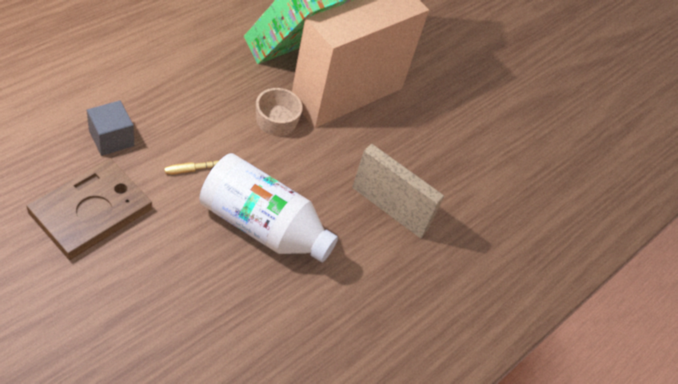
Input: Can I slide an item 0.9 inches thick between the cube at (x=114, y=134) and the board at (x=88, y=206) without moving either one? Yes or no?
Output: no
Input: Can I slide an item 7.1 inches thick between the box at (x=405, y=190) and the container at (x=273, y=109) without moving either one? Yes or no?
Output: no
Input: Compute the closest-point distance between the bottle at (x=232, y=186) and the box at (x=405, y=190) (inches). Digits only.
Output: 2.9
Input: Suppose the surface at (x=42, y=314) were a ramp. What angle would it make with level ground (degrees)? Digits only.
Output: 0
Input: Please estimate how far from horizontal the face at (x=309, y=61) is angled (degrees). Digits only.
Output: 90
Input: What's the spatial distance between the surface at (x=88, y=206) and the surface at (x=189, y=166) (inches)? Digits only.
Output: 4.5
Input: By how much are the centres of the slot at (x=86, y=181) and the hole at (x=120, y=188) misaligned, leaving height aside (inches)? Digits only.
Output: 1.4
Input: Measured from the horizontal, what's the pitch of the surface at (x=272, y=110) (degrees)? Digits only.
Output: 0
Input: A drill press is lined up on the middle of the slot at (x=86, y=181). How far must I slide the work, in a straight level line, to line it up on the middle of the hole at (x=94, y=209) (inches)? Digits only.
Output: 1.4
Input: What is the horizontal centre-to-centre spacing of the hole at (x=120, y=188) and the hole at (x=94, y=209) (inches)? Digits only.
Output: 1.4
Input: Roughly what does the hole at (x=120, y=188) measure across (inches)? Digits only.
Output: 0.5
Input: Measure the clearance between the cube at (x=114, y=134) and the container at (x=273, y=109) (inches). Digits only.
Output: 5.4
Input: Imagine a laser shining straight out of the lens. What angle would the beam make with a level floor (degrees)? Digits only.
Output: 53
